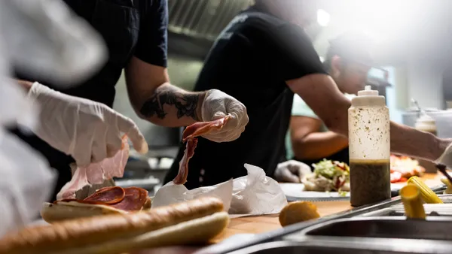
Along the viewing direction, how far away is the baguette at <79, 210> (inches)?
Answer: Approximately 38.6 inches.
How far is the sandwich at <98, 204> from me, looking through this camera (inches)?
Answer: It's about 38.5 inches away.
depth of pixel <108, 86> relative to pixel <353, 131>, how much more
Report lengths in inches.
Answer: Pixel <108, 86> sits 14.1 inches further back.
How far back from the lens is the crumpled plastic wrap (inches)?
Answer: Around 45.0 inches.
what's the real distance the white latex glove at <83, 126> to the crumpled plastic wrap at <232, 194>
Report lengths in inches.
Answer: Approximately 10.5 inches.
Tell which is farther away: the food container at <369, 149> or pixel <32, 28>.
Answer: It's the food container at <369, 149>.
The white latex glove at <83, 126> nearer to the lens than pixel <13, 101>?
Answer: no
